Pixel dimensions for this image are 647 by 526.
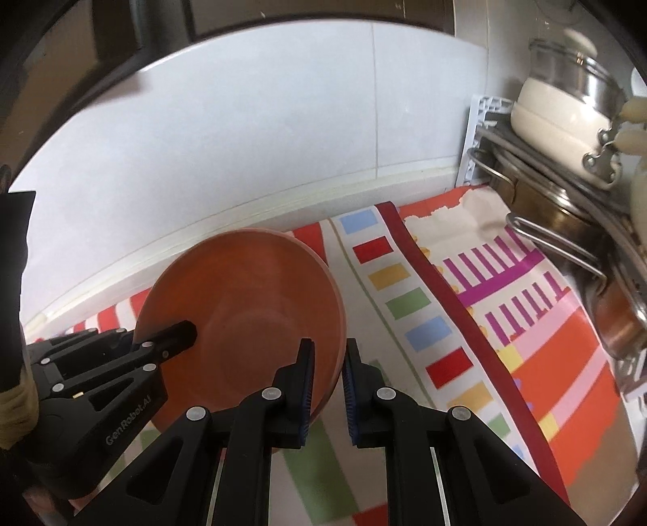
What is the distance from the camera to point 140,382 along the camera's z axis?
0.243ft

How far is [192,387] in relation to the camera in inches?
4.84

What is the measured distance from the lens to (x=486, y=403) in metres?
0.149

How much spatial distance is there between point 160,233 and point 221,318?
0.154m

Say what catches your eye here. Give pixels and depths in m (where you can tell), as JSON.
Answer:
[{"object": "metal rack", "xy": [480, 136], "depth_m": 0.224}, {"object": "cream lidded pot", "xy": [566, 113]}, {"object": "patterned cloth", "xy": [464, 323], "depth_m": 0.195}]

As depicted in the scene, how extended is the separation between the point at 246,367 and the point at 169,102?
0.216m

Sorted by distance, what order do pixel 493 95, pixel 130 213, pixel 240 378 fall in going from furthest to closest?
pixel 493 95 > pixel 130 213 > pixel 240 378

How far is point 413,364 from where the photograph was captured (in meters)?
0.179

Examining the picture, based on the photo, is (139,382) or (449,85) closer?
(139,382)

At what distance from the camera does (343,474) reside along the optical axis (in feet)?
0.436

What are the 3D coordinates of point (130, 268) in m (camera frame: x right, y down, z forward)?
(-0.231, -0.011, 0.224)

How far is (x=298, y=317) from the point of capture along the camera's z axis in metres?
0.140

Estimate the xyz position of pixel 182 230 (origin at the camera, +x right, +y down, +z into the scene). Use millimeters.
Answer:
(-155, -51, 231)

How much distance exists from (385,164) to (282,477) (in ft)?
1.049

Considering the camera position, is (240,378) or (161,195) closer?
(240,378)

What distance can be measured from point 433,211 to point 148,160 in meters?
0.321

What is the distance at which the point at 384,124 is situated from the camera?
0.735 ft

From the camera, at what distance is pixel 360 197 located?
0.880ft
